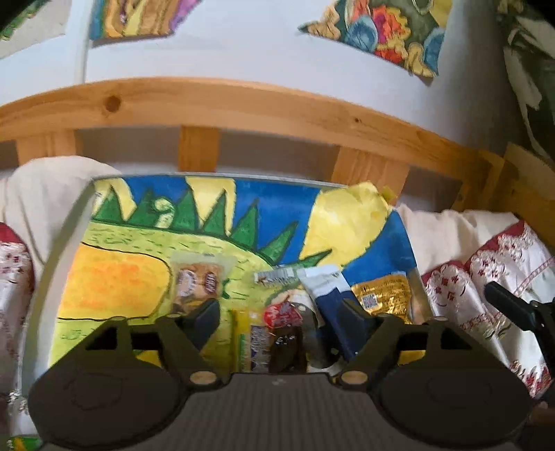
[request] Depth check: which is nearer the camera, the biscuit packet located at (201, 274) or the gold packet located at (388, 293)?
[reply] biscuit packet
[request] Please work out how wide the red label located at (278, 315) is. I need it in millimetres. No need to be exact. Leave out the unit.
[reply] 27
[request] what is distance of the red-patterned cloth located at (496, 263) to the camera
I need it in millimetres. No need to be exact. Leave out the unit.
[reply] 212
